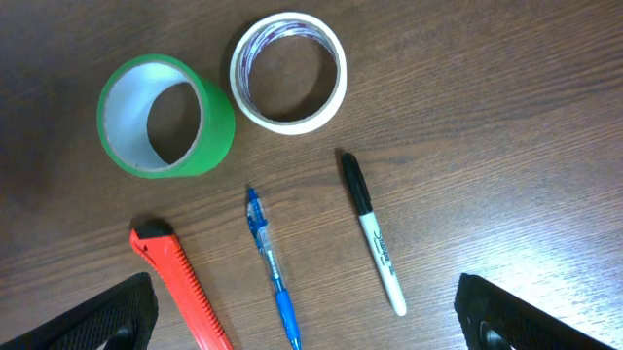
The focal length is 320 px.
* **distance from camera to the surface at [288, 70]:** 265 mm
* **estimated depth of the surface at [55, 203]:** 297 mm
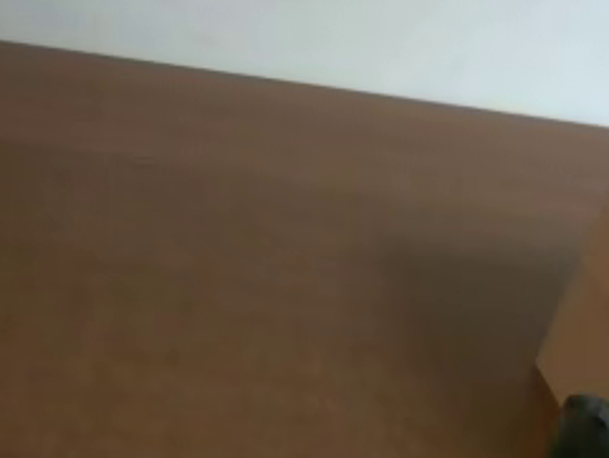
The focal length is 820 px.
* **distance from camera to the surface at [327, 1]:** 601 mm
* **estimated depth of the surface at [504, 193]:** 537 mm
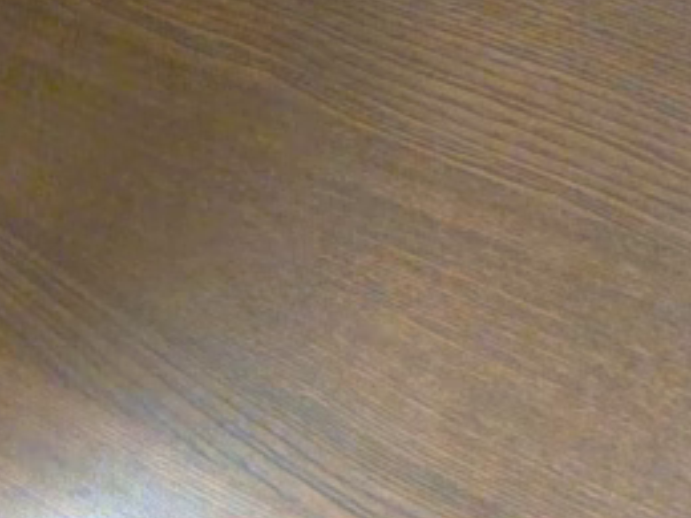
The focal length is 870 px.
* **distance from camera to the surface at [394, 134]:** 386 mm
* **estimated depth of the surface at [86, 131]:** 436 mm
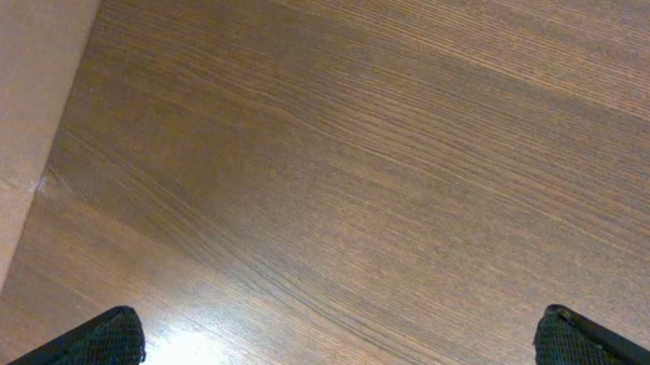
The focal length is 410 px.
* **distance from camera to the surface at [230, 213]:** 420 mm
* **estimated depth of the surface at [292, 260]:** 398 mm
